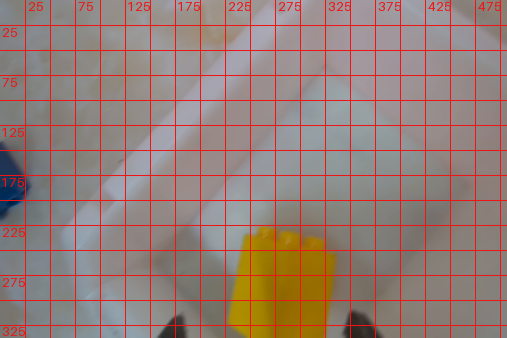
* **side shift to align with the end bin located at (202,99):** left by 2.0cm
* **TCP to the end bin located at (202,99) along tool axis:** 4.5cm
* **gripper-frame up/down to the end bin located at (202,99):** up by 5.4cm
